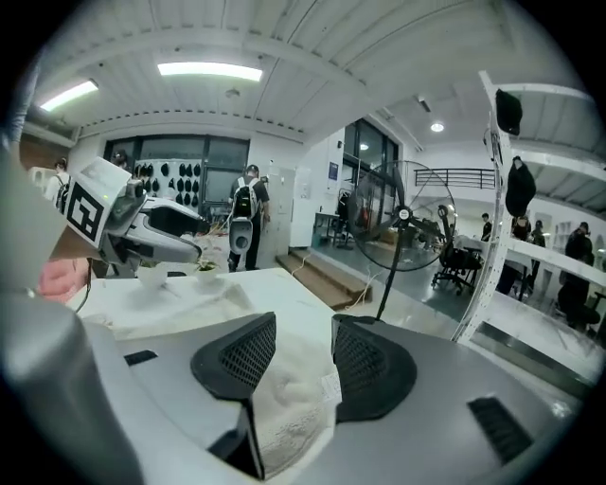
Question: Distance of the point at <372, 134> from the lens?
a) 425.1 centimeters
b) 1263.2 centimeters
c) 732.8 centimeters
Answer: a)

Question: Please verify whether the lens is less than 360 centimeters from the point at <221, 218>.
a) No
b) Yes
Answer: b)

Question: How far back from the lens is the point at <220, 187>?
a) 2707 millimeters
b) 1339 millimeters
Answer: a)

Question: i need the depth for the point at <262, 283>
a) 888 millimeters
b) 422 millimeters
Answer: b)

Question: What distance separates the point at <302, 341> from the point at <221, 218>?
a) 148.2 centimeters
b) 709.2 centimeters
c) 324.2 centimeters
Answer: c)

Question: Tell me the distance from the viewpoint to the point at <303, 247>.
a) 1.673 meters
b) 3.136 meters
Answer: b)

